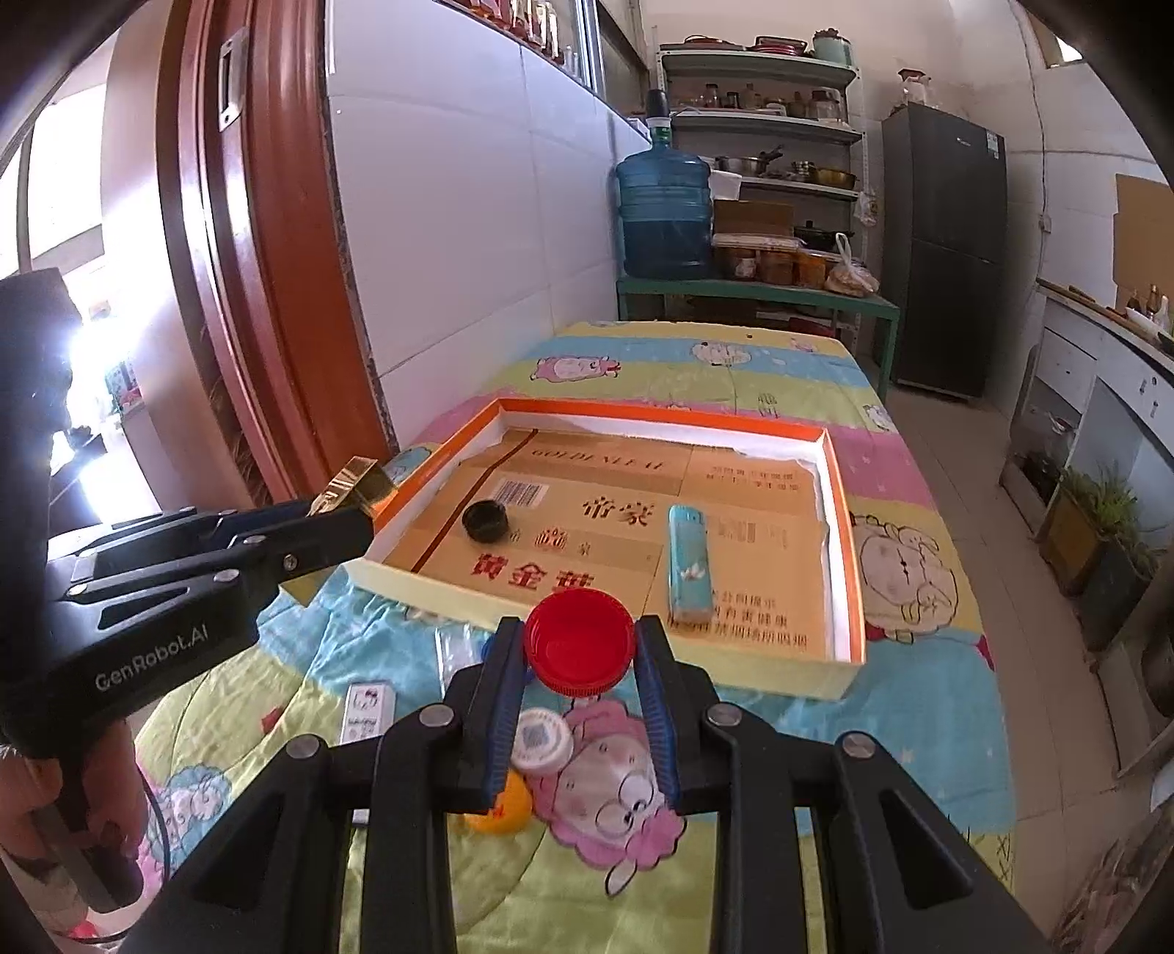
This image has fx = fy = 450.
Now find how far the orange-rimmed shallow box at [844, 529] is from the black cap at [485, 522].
23.0 centimeters
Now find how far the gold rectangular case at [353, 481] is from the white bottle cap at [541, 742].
13.3 centimeters
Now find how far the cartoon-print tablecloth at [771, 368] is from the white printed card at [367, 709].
57.4 centimeters
